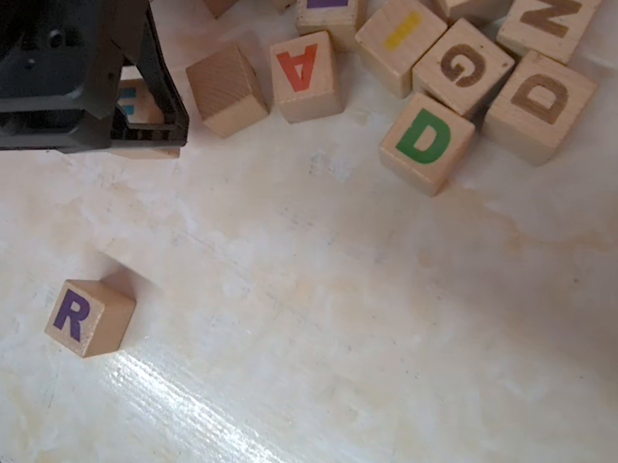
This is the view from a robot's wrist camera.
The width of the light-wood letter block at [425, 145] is 3cm.
